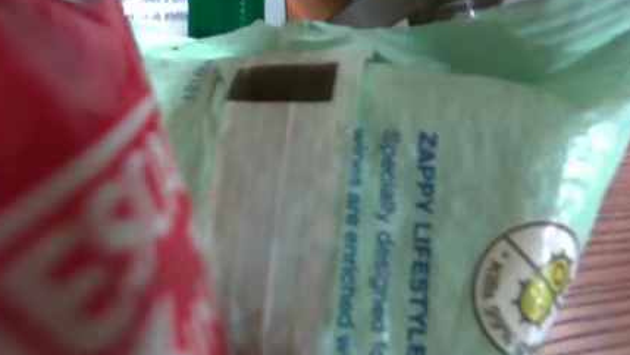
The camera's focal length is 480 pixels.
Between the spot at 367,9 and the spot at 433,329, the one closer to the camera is the spot at 433,329.
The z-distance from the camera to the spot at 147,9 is 128 millimeters.
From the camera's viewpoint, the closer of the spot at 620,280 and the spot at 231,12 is the spot at 231,12.
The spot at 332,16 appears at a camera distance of 139 millimeters.
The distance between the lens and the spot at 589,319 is 216 millimeters.
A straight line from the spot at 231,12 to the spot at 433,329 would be 104 millimeters long.
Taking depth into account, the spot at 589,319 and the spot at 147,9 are 222 millimeters apart.
